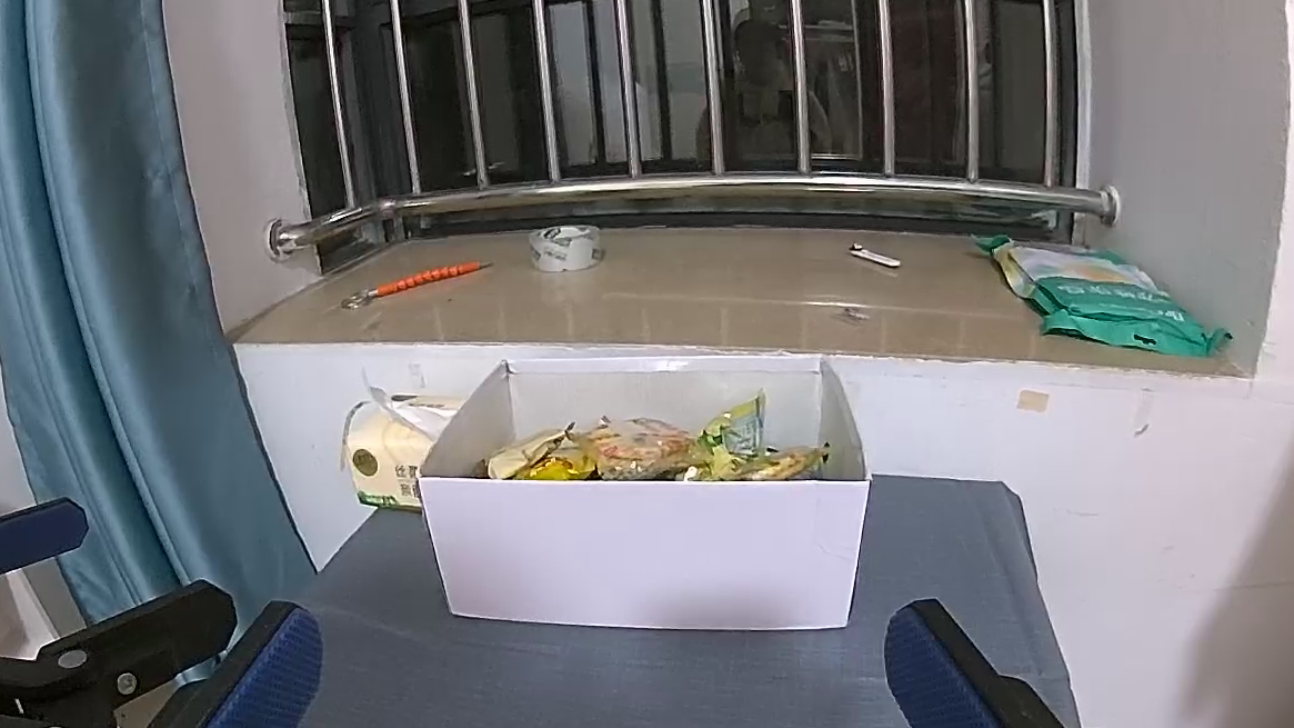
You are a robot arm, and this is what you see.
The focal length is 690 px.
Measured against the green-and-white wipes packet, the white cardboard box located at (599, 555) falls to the left in the image.
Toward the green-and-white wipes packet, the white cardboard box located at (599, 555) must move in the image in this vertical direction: up.
